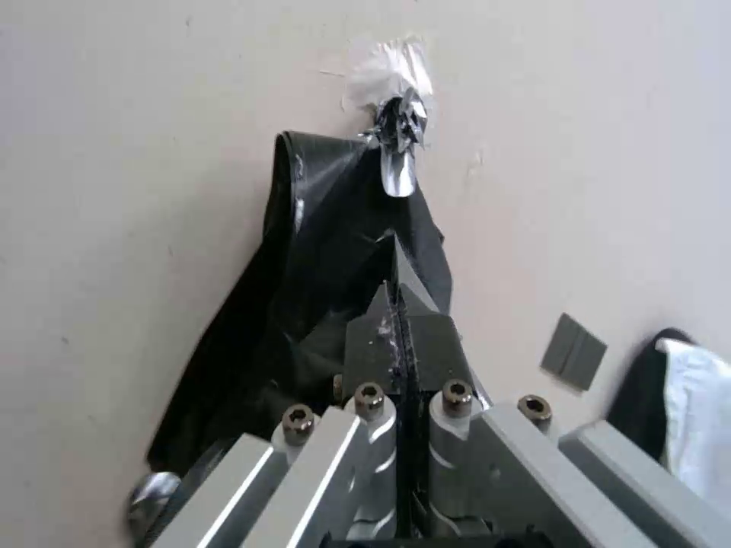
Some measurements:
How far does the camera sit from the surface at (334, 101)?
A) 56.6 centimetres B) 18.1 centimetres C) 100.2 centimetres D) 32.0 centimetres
D)

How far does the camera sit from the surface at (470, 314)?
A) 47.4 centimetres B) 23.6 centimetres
A)

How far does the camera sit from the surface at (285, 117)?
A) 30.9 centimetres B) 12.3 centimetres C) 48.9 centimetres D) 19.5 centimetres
A)

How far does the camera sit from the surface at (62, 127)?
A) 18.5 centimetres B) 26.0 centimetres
B)

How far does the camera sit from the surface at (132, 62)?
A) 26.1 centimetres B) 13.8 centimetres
A)

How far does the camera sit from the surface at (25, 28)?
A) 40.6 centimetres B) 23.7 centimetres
B)

